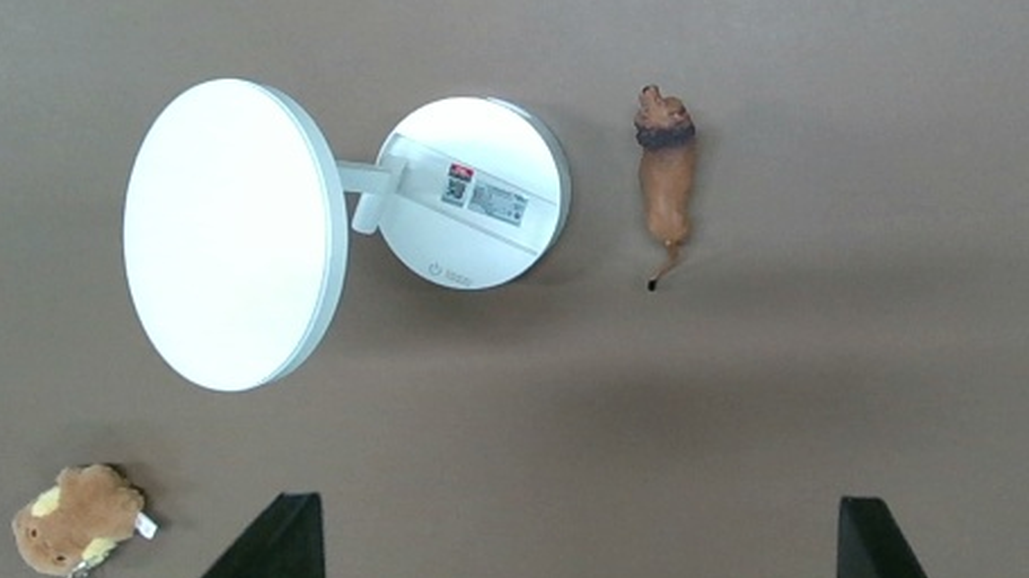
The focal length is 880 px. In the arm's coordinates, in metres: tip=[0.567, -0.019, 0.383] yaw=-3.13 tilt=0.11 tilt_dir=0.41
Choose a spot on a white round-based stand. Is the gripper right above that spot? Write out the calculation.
White round-based stand: pixel (472, 197)
Going straight down, the gripper lands at: (681, 214)
Gap right in the picture ~ -0.128 m
Gap up in the picture ~ 0.009 m
Picture right, in the arm's axes = (cos(yaw), sin(yaw)) = (cos(-3.13), sin(-3.13)) = (-1.000, -0.012)
Picture up, in the arm's axes = (-sin(yaw), cos(yaw)) = (0.012, -1.000)
Move = gap right * picture right + gap up * picture up = -0.128 * (-1.000, -0.012) + 0.009 * (0.012, -1.000) = (0.128, -0.007) m
Goal = tip + move = (0.567, -0.019) + (0.128, -0.007) = (0.695, -0.026) m
Length of the move = sqrt(0.128**2 + (-0.007)**2) = 0.128 m
Lined up (within 0.02 m)? 0.128 >= 0.02, so no
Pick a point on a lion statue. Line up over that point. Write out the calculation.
Lion statue: pixel (664, 172)
Going straight down, the gripper lands at: (681, 214)
Gap right in the picture ~ -0.009 m
Gap up in the picture ~ 0.026 m
Picture right, in the arm's axes = (cos(yaw), sin(yaw)) = (cos(-3.13), sin(-3.13)) = (-1.000, -0.012)
Picture up, in the arm's axes = (-sin(yaw), cos(yaw)) = (0.012, -1.000)
Move = gap right * picture right + gap up * picture up = -0.009 * (-1.000, -0.012) + 0.026 * (0.012, -1.000) = (0.009, -0.026) m
Goal = tip + move = (0.567, -0.019) + (0.009, -0.026) = (0.576, -0.045) m
Length of the move = sqrt(0.009**2 + (-0.026)**2) = 0.028 m
Lined up already (within 0.02 m)? 0.028 >= 0.02, so no
